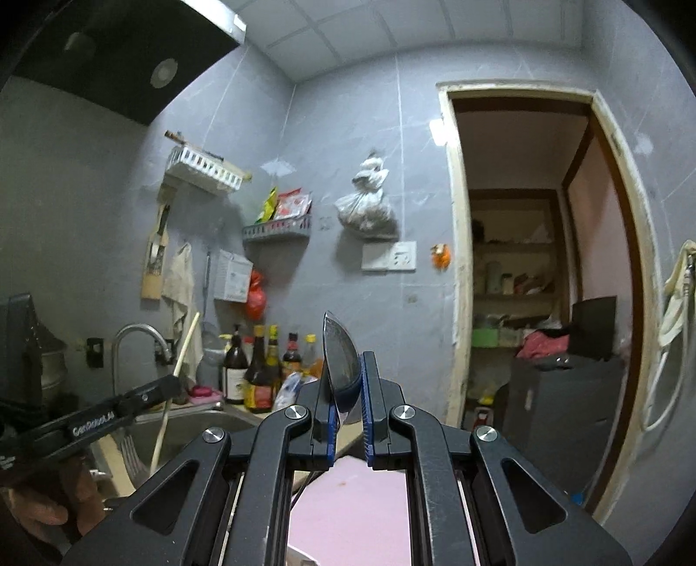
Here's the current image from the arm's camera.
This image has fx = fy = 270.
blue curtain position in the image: Not in this picture.
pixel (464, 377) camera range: 69.3 cm.
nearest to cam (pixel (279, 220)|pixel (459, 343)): Pixel (459, 343).
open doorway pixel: (540, 279)
